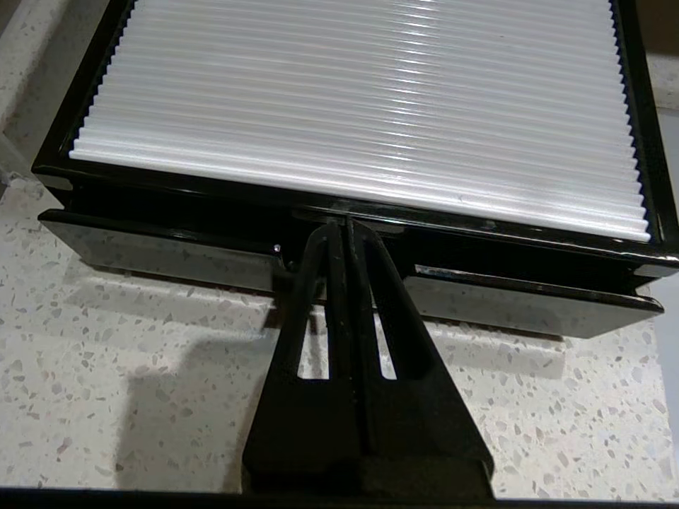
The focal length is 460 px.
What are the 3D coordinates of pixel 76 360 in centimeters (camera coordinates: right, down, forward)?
(-10.9, 4.4, 18.3)

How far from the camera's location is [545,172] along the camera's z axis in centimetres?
16.2

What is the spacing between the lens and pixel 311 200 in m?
0.15

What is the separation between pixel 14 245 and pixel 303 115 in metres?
0.15

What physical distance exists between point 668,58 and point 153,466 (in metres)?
0.35

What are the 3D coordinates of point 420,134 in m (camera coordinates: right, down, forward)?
(0.028, -0.042, 0.164)

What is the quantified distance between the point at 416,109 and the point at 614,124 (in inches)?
2.86

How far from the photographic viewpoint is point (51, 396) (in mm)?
176

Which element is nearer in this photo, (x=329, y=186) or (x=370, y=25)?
(x=329, y=186)

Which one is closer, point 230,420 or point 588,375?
point 230,420

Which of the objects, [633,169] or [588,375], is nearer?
[633,169]

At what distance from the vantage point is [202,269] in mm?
175

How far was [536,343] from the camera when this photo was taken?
8.11 inches

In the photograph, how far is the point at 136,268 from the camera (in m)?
0.18

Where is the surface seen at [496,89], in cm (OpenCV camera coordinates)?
(5.8, -6.1, 17.6)

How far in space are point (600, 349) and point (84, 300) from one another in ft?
0.74

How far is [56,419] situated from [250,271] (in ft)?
0.32

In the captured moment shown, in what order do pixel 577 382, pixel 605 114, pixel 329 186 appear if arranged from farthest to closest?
1. pixel 577 382
2. pixel 605 114
3. pixel 329 186

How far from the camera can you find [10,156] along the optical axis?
19.6 cm

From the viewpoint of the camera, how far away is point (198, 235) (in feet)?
0.50

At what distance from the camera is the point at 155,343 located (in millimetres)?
189

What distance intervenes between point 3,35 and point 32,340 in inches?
5.34

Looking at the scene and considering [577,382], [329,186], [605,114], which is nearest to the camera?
[329,186]
